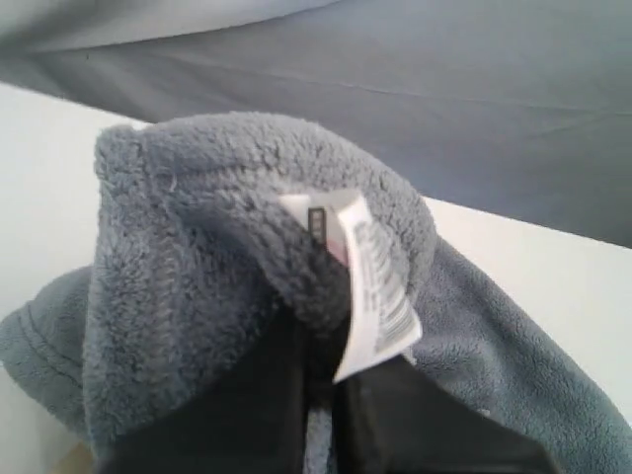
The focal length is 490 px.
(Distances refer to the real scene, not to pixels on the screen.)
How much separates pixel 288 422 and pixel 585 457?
27.3 centimetres

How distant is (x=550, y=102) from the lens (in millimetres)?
637

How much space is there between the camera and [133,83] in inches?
36.01

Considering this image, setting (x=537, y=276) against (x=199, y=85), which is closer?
(x=537, y=276)

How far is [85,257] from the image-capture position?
387mm

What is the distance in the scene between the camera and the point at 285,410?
0.07 metres

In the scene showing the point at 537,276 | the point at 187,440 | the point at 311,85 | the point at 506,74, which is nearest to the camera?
the point at 187,440

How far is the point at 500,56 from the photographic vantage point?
605 millimetres

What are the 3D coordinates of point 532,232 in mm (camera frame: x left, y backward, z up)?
(-175, -394, -13)

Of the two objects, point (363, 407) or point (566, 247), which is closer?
point (363, 407)

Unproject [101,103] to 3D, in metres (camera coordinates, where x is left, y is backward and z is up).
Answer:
(0.443, -1.018, 0.236)

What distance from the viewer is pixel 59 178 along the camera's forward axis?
43.6 cm

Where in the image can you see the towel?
(208, 258)

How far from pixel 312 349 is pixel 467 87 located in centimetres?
63.5

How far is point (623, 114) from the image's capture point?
2.025ft

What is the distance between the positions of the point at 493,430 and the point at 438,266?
1.016 ft

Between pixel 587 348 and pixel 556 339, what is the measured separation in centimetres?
2.0

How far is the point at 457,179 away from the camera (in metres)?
0.82
